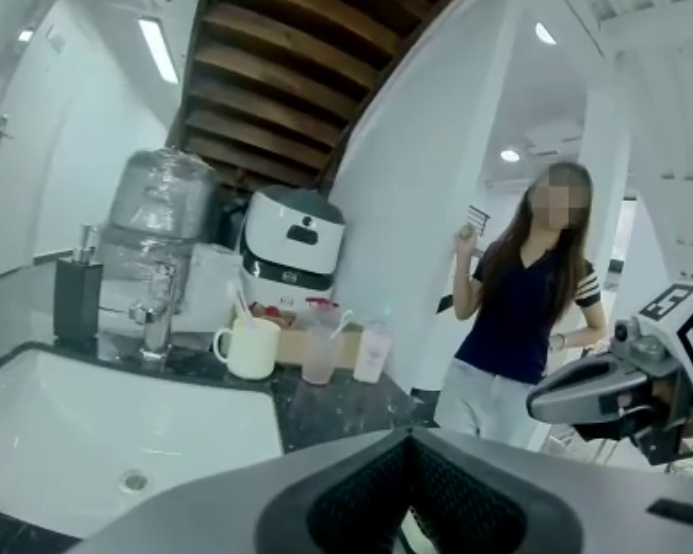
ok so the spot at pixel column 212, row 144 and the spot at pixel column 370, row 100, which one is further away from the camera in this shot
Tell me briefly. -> The farther one is the spot at pixel column 212, row 144.
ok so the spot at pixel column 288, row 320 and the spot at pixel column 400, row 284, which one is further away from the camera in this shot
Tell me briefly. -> The farther one is the spot at pixel column 288, row 320.
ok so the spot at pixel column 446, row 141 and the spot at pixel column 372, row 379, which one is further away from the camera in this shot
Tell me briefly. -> The farther one is the spot at pixel column 446, row 141.
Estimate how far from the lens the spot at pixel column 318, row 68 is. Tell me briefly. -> About 1.60 m.
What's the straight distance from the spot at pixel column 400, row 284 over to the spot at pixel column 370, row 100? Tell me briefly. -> About 1.45 m, straight-line.
